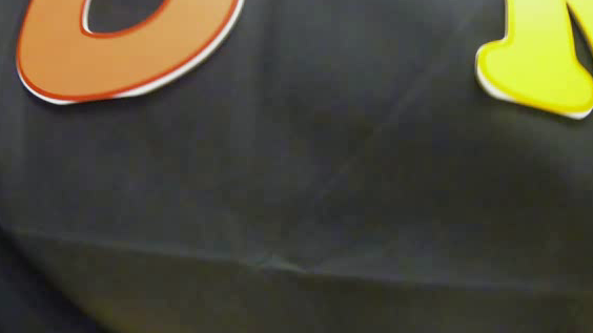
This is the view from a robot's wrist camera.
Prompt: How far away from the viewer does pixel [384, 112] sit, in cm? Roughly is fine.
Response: The camera is 23 cm from pixel [384, 112].

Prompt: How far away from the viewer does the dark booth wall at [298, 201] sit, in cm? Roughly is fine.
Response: The camera is 25 cm from the dark booth wall at [298, 201].

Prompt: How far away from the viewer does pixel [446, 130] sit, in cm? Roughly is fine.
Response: The camera is 22 cm from pixel [446, 130].

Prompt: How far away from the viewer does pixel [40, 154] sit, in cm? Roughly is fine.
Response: The camera is 26 cm from pixel [40, 154].

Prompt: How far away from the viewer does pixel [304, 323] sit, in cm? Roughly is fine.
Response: The camera is 26 cm from pixel [304, 323].

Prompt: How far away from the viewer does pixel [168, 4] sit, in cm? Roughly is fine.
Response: The camera is 25 cm from pixel [168, 4].

